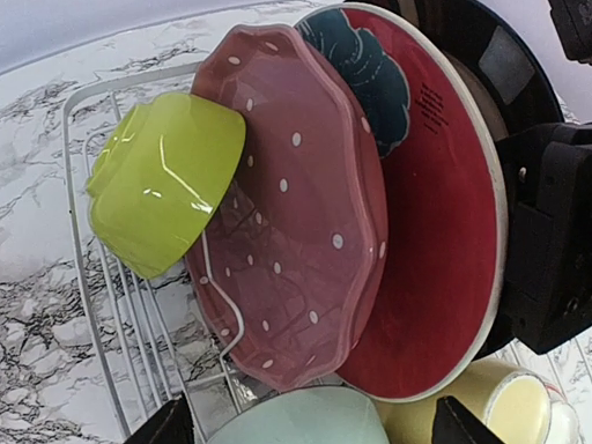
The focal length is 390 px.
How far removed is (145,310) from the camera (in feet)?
0.92

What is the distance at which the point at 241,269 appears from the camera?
22.4cm

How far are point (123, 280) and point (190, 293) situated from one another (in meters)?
0.06

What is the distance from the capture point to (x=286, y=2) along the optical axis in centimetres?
48.3

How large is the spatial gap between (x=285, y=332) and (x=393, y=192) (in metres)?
0.09

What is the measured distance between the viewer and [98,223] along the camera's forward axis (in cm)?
18.5

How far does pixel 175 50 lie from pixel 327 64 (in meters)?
0.33

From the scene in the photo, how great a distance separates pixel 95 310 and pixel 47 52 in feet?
1.10

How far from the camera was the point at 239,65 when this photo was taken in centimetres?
20.3

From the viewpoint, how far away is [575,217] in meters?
0.08

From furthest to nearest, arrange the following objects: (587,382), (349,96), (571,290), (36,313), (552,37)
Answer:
(552,37)
(587,382)
(36,313)
(349,96)
(571,290)

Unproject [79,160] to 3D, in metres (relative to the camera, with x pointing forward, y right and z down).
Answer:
(0.326, -0.204, -0.057)

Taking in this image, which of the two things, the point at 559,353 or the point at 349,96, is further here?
the point at 559,353

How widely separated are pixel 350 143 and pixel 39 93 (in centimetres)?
39.2

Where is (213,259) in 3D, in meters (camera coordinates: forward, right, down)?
(0.235, -0.051, 0.023)

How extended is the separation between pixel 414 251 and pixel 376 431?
0.09 m

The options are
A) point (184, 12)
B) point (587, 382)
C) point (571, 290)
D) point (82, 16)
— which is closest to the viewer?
point (571, 290)

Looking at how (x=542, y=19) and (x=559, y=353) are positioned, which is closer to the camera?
(x=559, y=353)

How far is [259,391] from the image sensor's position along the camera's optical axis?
0.876 ft

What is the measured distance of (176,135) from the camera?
177mm

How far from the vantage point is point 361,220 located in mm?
132

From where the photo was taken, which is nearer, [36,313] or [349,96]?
[349,96]

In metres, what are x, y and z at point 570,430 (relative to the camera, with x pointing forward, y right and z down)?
(0.207, 0.198, 0.153)
